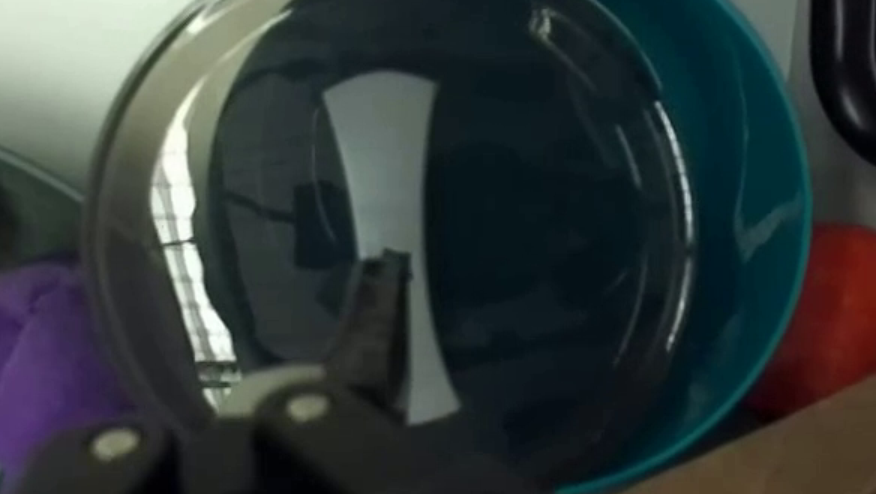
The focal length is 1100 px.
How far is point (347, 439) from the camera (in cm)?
11.0
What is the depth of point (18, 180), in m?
0.256
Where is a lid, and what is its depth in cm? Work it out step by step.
Position in the image: (393, 98)
Endpoints: (100, 147), (690, 239)
Apparent span = √((690 - 100)² + (239 - 147)²) = 597 px
Actual span ≈ 10.8 cm
Depth = focal length · actual span / apparent span = 1100 · 10.8 / 597 = 19.9 cm
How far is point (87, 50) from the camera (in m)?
0.281
